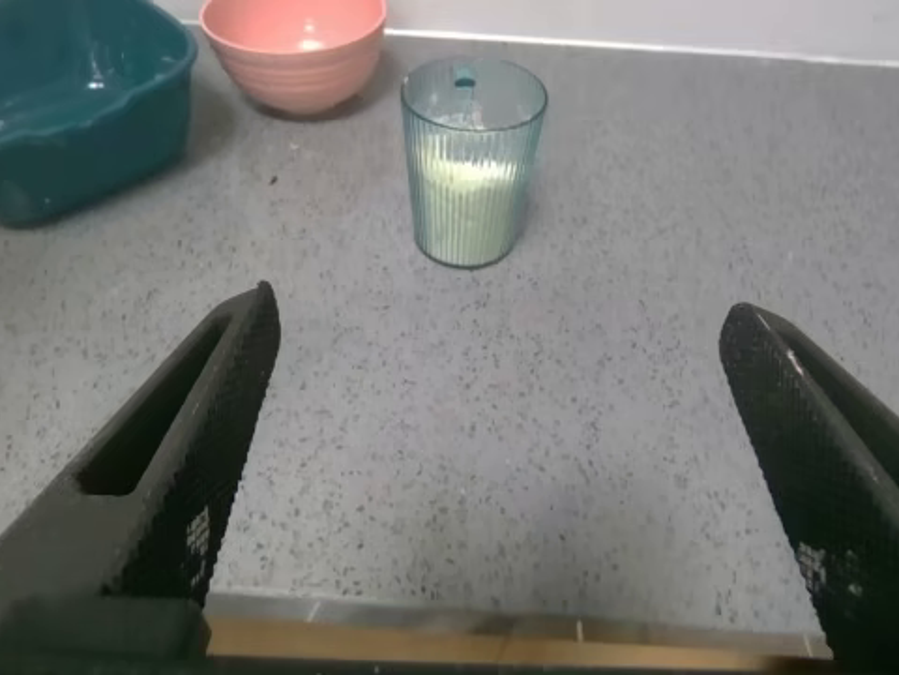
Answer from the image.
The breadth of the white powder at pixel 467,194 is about 5.3 cm.
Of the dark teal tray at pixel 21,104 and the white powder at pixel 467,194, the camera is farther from the dark teal tray.
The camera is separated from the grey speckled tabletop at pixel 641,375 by 35.5 cm.
